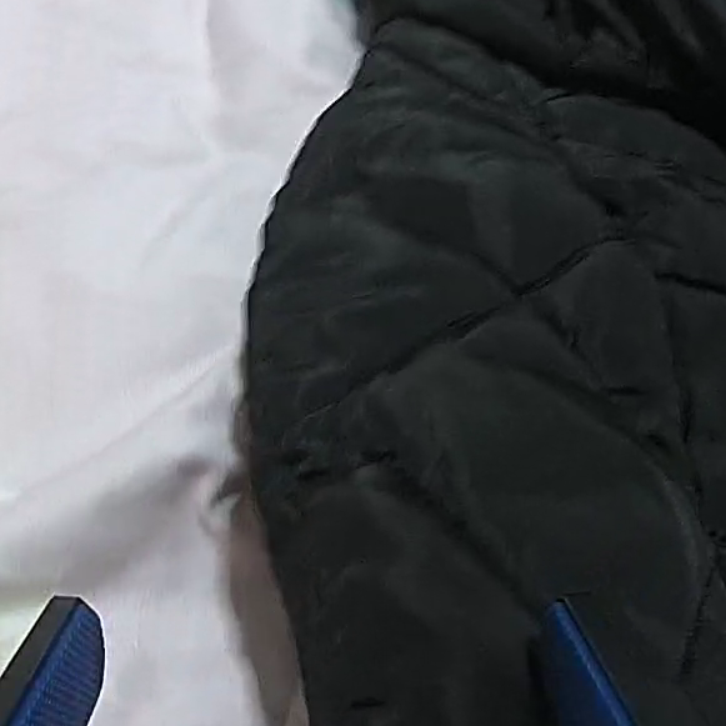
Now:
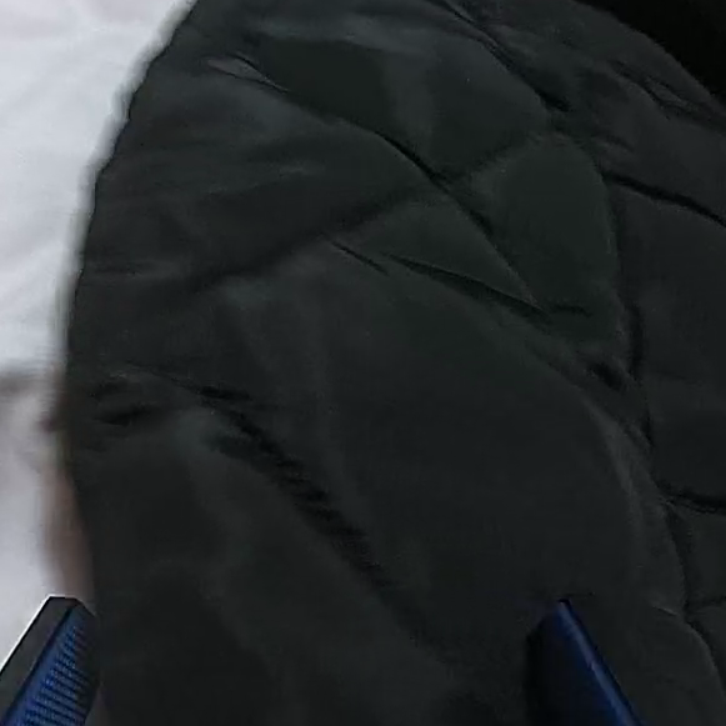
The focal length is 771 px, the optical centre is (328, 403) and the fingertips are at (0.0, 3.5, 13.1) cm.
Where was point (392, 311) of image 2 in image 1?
[497, 395]
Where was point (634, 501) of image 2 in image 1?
[690, 545]
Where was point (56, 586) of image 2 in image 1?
[231, 623]
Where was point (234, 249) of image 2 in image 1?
[373, 353]
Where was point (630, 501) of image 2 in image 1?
[687, 545]
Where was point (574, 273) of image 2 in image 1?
[633, 360]
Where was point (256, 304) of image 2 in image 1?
[398, 392]
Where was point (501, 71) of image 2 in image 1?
[567, 188]
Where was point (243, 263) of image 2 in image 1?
[383, 362]
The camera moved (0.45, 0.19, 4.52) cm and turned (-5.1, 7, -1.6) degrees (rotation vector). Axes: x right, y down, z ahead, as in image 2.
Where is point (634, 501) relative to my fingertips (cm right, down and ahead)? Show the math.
In image 1: (690, 545)
Lens distortion: too large to triangulate
Depth by eye ~ 14.0 cm
Right of the camera ~ 5.9 cm
Down from the camera ~ 1.9 cm
Offset = (right, down, depth) - fingertips = (5.9, 1.9, 14.0) - (0.0, 3.5, 13.1) = (5.9, -1.6, 0.9) cm
Between the fingers? no
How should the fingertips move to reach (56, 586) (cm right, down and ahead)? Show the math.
In image 1: (231, 623)
Lens distortion: too large to triangulate
Depth by eye ~ 13.7 cm
Right of the camera ~ -5.1 cm
Down from the camera ~ 3.5 cm
Offset = (right, down, depth) - fingertips = (-5.1, 3.5, 13.7) - (0.0, 3.5, 13.1) = (-5.1, 0.0, 0.6) cm
Between the fingers? no
